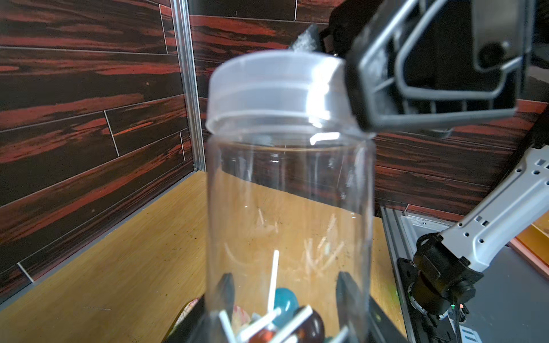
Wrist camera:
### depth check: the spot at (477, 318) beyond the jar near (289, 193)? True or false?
True

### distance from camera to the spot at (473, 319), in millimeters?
384 millimeters

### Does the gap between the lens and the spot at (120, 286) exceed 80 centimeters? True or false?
False

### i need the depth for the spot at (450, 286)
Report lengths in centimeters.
32.2 centimeters

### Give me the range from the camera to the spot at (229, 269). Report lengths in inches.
2.4 inches

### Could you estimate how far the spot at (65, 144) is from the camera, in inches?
15.3 inches

